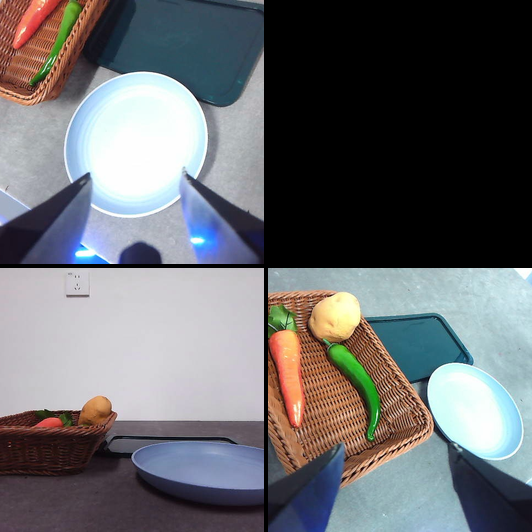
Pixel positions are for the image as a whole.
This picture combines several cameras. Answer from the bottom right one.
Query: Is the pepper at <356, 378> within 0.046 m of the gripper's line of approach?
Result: No
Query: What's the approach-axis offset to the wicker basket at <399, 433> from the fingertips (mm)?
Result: 206 mm
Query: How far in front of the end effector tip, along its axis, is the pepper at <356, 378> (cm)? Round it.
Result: 24 cm
